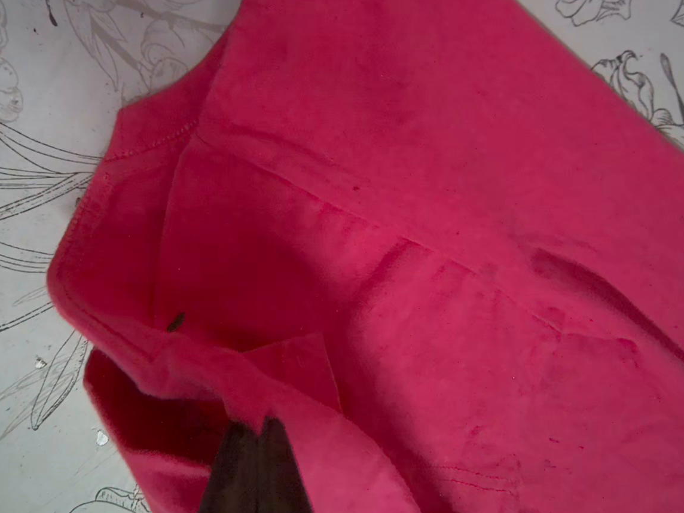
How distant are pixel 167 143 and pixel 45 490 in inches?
6.43

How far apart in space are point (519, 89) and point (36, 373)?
25.8cm

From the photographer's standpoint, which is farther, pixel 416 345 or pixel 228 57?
pixel 416 345

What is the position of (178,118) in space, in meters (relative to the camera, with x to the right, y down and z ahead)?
(-0.070, -0.056, 0.159)

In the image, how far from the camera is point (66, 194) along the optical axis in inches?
6.00

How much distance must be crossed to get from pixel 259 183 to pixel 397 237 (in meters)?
0.07

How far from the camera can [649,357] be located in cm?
25.8

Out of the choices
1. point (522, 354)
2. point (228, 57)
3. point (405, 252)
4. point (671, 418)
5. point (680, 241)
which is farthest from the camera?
point (671, 418)

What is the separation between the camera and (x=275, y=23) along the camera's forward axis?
15.7cm

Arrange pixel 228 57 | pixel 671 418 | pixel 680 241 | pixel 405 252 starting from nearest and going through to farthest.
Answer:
pixel 228 57
pixel 405 252
pixel 680 241
pixel 671 418

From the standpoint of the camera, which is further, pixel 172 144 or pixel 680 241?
pixel 680 241

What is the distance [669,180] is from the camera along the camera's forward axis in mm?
246

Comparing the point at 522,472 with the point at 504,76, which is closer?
the point at 504,76

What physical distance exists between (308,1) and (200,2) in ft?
0.15

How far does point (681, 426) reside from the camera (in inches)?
11.03

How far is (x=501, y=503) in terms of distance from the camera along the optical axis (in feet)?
0.82

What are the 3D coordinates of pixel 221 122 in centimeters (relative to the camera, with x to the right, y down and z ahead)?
(-5.2, -5.4, 16.2)

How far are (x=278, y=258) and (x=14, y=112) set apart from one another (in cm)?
12.7

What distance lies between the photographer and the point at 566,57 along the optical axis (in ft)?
0.71

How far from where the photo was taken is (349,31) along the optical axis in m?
0.17

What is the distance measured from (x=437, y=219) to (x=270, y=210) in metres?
0.08

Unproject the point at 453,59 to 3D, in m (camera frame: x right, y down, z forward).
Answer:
(0.050, -0.086, 0.192)

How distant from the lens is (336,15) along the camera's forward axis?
0.17 meters
